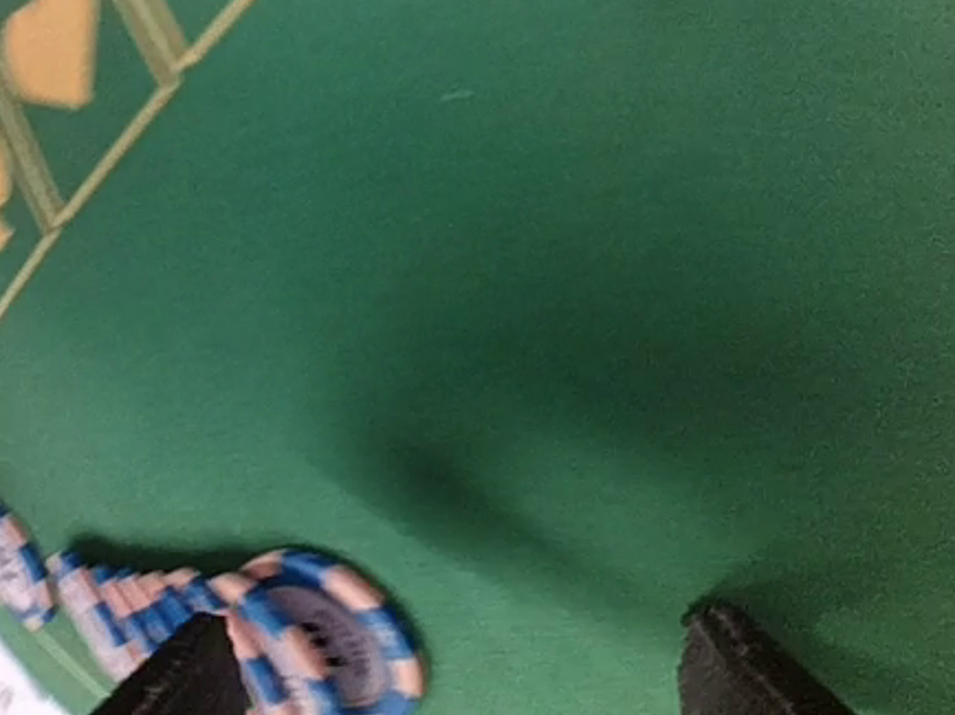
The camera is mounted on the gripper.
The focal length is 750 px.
(1) Distance from the jaw tips to the chip located at (x=353, y=623) along the approach axis?
Solution: 17 mm
(2) sideways offset the chip located at (x=353, y=623) vs gripper
Solution: left: 18 mm
